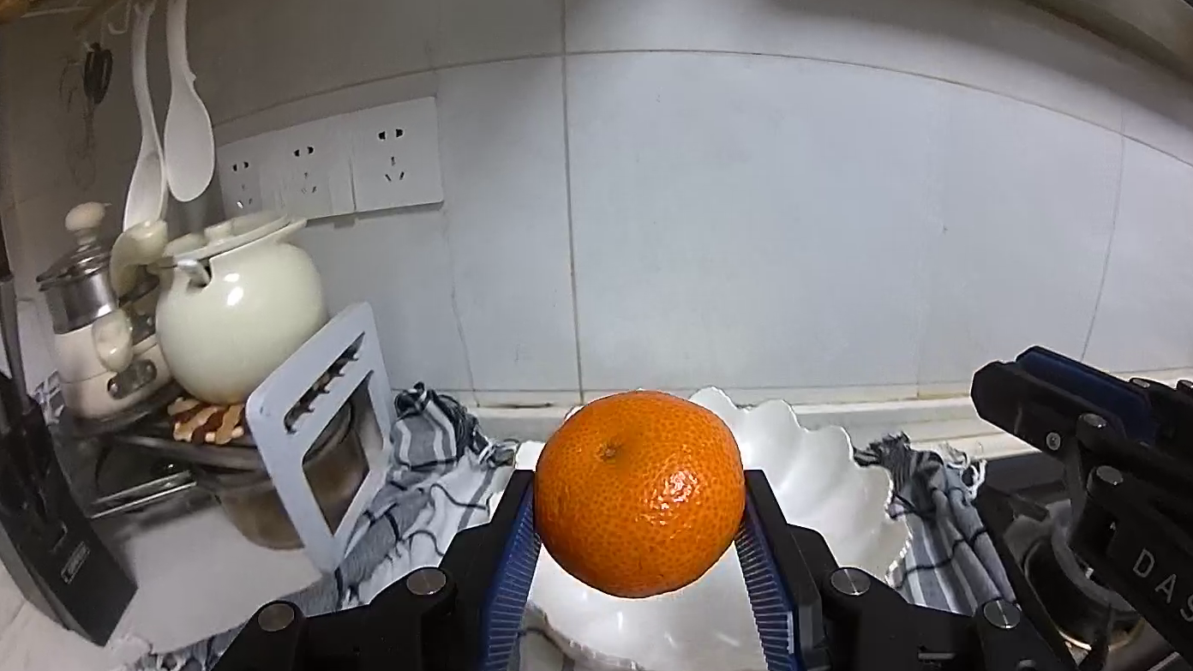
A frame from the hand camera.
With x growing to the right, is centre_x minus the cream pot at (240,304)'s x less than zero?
no

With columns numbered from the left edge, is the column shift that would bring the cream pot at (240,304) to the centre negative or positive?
positive

